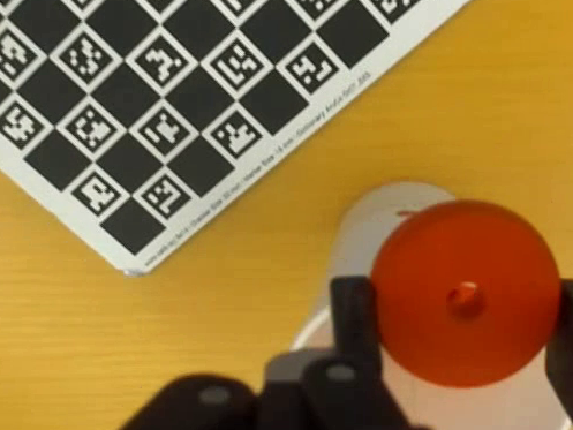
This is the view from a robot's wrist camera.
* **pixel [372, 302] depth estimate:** 0.156 m.
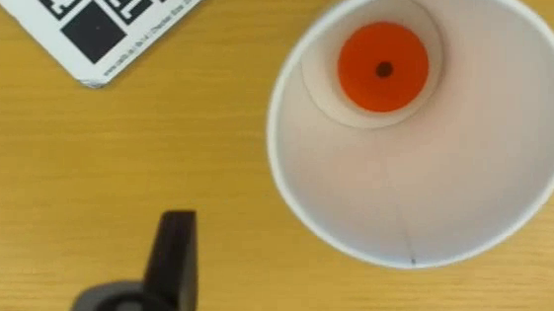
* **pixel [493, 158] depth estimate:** 0.241 m.
